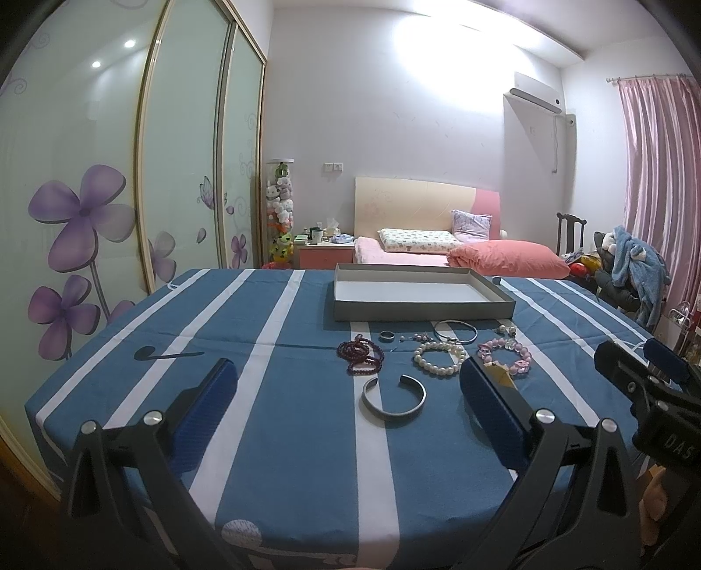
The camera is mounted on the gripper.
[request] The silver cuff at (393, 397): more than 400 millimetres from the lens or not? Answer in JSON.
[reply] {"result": false}
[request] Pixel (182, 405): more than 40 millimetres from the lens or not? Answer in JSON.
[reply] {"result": true}
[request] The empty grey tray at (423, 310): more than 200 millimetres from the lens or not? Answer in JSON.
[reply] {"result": true}
